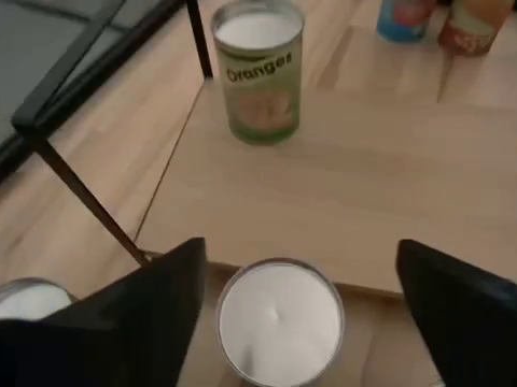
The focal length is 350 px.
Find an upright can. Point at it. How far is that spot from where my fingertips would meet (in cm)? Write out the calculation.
Where the fingertips would meet: at (308, 257), depth ~ 11.0 cm
Upright can: at (279, 318), depth ~ 18.7 cm
Forward = object depth - fingertip depth = 18.7 - 11.0 = 7.7 cm
Right of the fingertips ~ -0.8 cm
Down from the fingertips ~ 4.6 cm
Distance = sqrt(forward**2 + right**2 + down**2) = sqrt(7.7**2 + (-0.8)**2 + 4.6**2) = 9.0 cm
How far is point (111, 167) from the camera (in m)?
0.361
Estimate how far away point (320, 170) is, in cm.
30.6
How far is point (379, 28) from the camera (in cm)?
47.6
